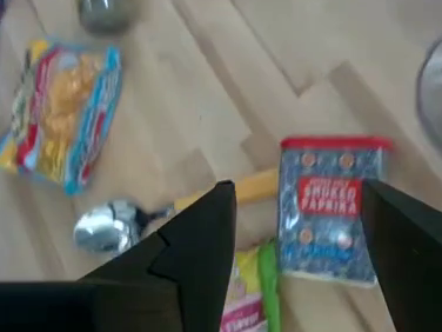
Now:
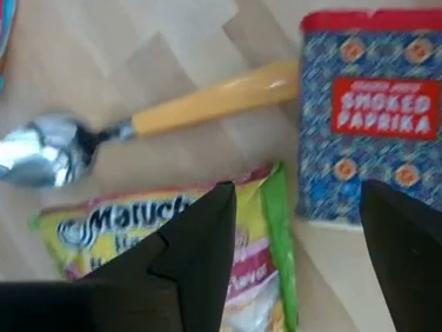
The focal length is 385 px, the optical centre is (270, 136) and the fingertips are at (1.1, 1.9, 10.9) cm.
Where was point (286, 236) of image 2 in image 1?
[273, 291]
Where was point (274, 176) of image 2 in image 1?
[267, 246]
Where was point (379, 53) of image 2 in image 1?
[324, 161]
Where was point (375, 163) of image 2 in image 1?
[325, 232]
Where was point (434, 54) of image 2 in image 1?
[355, 163]
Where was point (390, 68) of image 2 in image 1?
[331, 171]
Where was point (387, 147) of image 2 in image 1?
[331, 222]
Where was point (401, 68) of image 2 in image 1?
[337, 171]
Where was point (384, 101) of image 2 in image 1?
[329, 191]
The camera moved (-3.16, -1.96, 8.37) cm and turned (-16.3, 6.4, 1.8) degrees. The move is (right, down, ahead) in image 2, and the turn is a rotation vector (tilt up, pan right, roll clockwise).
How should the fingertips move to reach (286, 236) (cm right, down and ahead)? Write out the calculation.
Match in image 1: (273, 291)
Lens distortion: small
Without the rotation = (273, 291) rotated by (16.3, -6.4, -1.8) degrees = (234, 175)
Disparity in y = 175 - 236 = -61 px
Pixels from centre = 175 - 136 = 39 px
Depth = (focal length · move down - pixels from centre · move ahead) / disparity = (385 · (-1.96) - 39 · 8.37) / (-61) = (-754.6 - 326.43) / (-61) = -1081.03 / (-61) = 17.7 cm
Right of the camera = (x - centre x) · depth / focal length = (286 - 270) · 17.7 / 385 = 0.7 cm
Down from the camera = (y - centre y) · depth / focal length = (236 - 136) · 17.7 / 385 = 4.6 cm
Offset = (right, down, depth) - fingertips = (0.7, 4.6, 17.7) - (1.1, 1.9, 10.9) = (-0.4, 2.7, 6.8) cm
Is that point where the fingertips would close? no
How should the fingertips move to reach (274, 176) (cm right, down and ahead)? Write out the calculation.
Match in image 1: (267, 246)
Lens distortion: small
Without the rotation = (267, 246) rotated by (16.3, -6.4, -1.8) degrees = (226, 135)
Disparity in x = 226 - 274 = -48 px
Pixels from centre = 226 - 270 = -44 px
Depth = (focal length · move right - pixels from centre · move ahead) / disparity = (385 · (-3.16) - (-44) · 8.37) / (-48) = (-1216.6 - (-368.28)) / (-48) = -848.32 / (-48) = 17.7 cm
Right of the camera = (x - centre x) · depth / focal length = (274 - 270) · 17.7 / 385 = 0.2 cm
Down from the camera = (y - centre y) · depth / focal length = (176 - 136) · 17.7 / 385 = 1.8 cm
Offset = (right, down, depth) - fingertips = (0.2, 1.8, 17.7) - (1.1, 1.9, 10.9) = (-0.9, -0.1, 6.8) cm
Is that point where the fingertips would close? no
